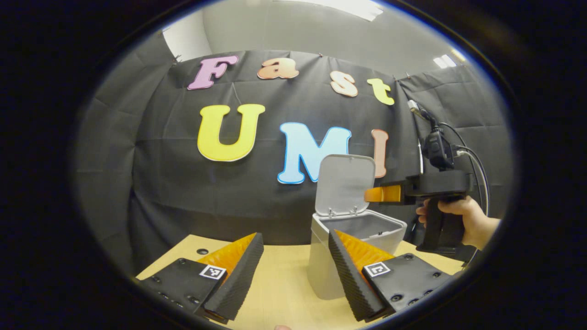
The bin @ [323, 260] sits 30.5 centimeters from the camera.
The distance of the bin @ [323, 260] from the spot at [231, 233] is about 54.9 centimeters.
Seen from the camera, the spot at [311, 60] lies at a depth of 78.6 centimeters.
